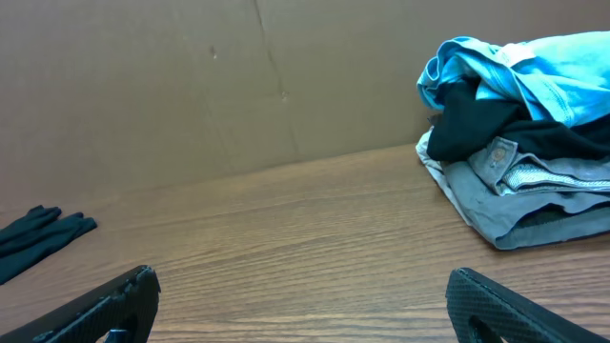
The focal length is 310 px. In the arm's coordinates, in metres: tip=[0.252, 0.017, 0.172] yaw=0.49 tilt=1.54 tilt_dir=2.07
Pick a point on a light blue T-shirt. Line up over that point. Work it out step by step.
Light blue T-shirt: at (547, 72)
Going straight down, the gripper lands: below the image
Gap right in the image ≈ 0.261 m
Gap up in the image ≈ 0.277 m
Image right, in the arm's axes = (cos(yaw), sin(yaw)) = (cos(0.49), sin(0.49)) = (0.882, 0.471)
Image up, in the arm's axes = (-sin(yaw), cos(yaw)) = (-0.471, 0.882)
Move = gap right × image right + gap up × image up = 0.261 × (0.882, 0.471) + 0.277 × (-0.471, 0.882) = (0.100, 0.367) m
Goal = tip + move = (0.252, 0.017) + (0.100, 0.367) = (0.352, 0.384) m
Length of the move = √(0.100² + 0.367²) = 0.380 m
Lined up to begin with (within 0.02 m)? 0.380 ≥ 0.02, so no
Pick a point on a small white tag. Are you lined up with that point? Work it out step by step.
Small white tag: at (513, 52)
Going straight down, the gripper lands: below the image
Gap right in the image ≈ 0.236 m
Gap up in the image ≈ 0.298 m
Image right, in the arm's axes = (cos(yaw), sin(yaw)) = (cos(0.49), sin(0.49)) = (0.882, 0.471)
Image up, in the arm's axes = (-sin(yaw), cos(yaw)) = (-0.471, 0.882)
Move = gap right × image right + gap up × image up = 0.236 × (0.882, 0.471) + 0.298 × (-0.471, 0.882) = (0.068, 0.374) m
Goal = tip + move = (0.252, 0.017) + (0.068, 0.374) = (0.320, 0.391) m
Length of the move = √(0.068² + 0.374²) = 0.380 m
Lined up (within 0.02 m)? 0.380 ≥ 0.02, so no
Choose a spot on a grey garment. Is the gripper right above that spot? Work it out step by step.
Grey garment: at (528, 219)
Going straight down, the gripper lands: below the image
Gap right in the image ≈ 0.193 m
Gap up in the image ≈ 0.183 m
Image right, in the arm's axes = (cos(yaw), sin(yaw)) = (cos(0.49), sin(0.49)) = (0.882, 0.471)
Image up, in the arm's axes = (-sin(yaw), cos(yaw)) = (-0.471, 0.882)
Move = gap right × image right + gap up × image up = 0.193 × (0.882, 0.471) + 0.183 × (-0.471, 0.882) = (0.084, 0.252) m
Goal = tip + move = (0.252, 0.017) + (0.084, 0.252) = (0.336, 0.269) m
Length of the move = √(0.084² + 0.252²) = 0.266 m
Lined up (within 0.02 m)? 0.266 ≥ 0.02, so no
